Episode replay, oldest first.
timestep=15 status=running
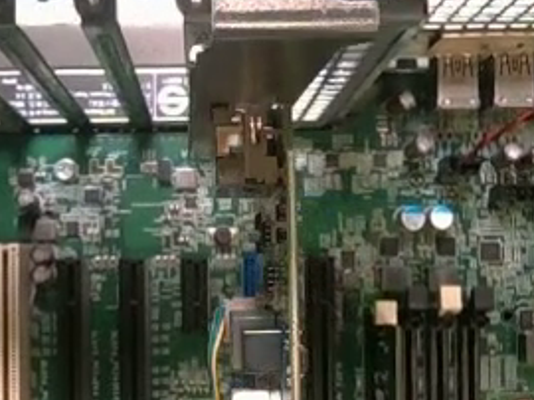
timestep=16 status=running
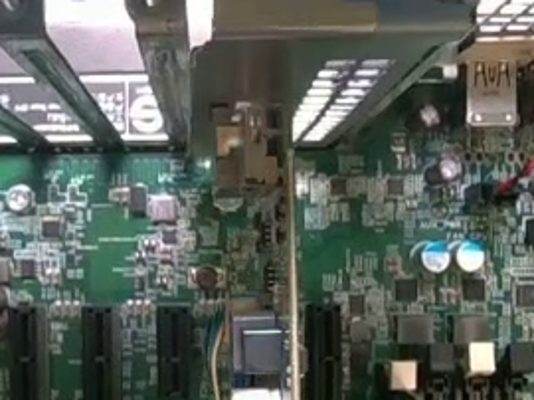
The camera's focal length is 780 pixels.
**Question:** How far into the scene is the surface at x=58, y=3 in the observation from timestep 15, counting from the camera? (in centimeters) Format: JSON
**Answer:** {"value_cm": 15.7}

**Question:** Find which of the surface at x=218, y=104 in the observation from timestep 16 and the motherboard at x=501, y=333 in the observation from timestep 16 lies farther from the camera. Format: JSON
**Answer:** {"value": "motherboard at x=501, y=333 in the observation from timestep 16"}

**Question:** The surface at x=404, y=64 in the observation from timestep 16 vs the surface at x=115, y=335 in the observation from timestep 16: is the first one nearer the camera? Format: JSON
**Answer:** {"value": true}

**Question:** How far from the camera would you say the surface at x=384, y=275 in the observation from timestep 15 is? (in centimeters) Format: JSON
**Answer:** {"value_cm": 26.2}

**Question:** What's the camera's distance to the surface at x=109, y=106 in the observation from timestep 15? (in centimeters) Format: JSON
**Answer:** {"value_cm": 23.2}

